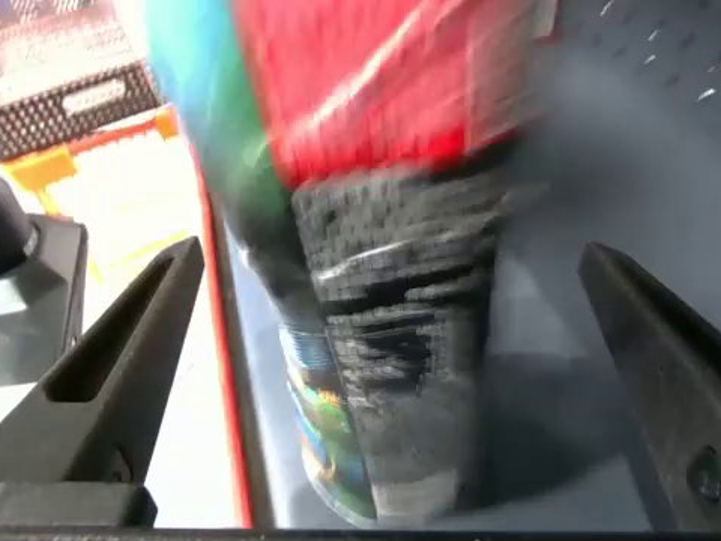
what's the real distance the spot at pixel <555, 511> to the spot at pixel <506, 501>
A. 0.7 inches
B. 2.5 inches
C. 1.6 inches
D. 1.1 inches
A
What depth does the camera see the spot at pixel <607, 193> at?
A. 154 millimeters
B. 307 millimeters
B
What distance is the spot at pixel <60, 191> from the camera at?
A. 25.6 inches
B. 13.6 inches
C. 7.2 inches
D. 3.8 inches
A
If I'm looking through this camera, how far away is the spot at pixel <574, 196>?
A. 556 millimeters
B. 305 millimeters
B
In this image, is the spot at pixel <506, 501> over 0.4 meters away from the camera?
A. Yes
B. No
B
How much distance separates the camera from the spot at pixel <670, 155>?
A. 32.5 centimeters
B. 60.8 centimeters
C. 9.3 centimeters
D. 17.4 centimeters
A
